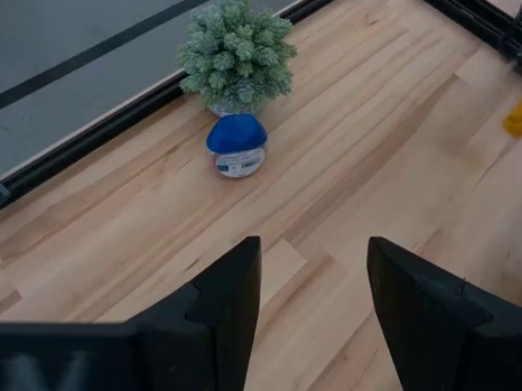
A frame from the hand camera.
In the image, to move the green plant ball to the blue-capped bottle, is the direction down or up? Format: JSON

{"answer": "down"}

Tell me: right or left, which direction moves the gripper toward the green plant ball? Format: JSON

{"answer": "left"}

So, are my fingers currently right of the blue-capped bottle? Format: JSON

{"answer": true}

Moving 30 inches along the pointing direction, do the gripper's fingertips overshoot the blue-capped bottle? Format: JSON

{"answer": true}

